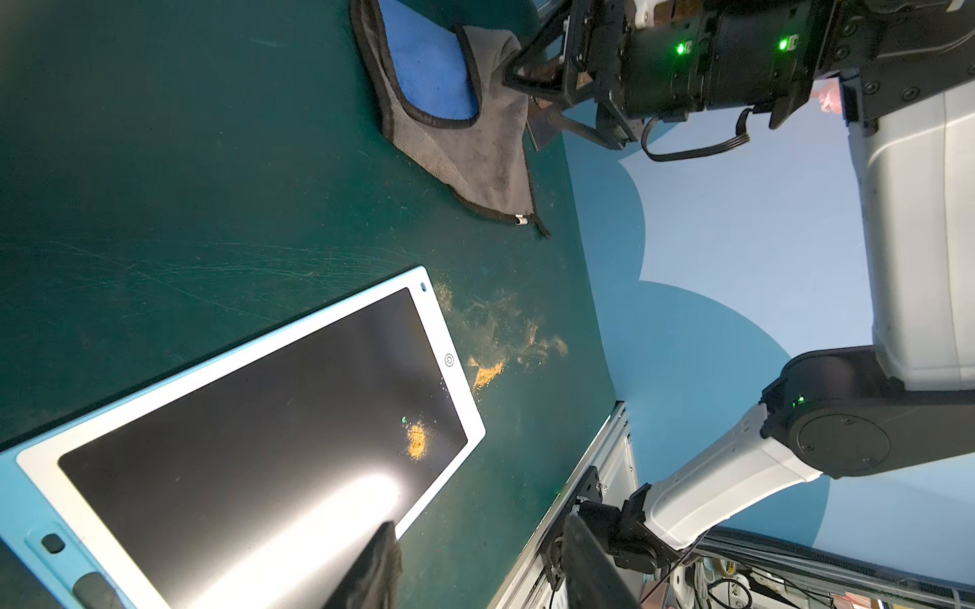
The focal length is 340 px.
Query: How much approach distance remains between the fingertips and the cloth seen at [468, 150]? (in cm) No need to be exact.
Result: 38 cm
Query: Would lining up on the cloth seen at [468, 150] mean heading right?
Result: No
